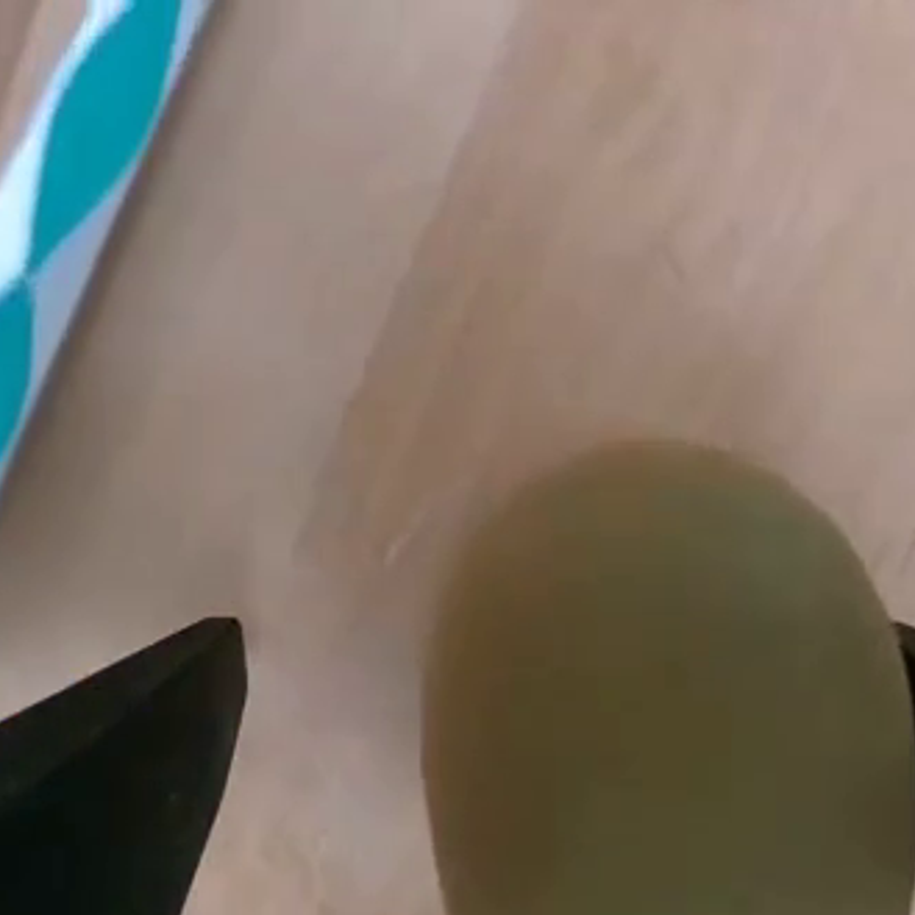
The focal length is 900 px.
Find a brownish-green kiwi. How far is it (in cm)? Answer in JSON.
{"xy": [668, 707], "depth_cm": 8.3}
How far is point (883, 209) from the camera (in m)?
0.108
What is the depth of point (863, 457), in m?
0.116
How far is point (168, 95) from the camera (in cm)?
9.3
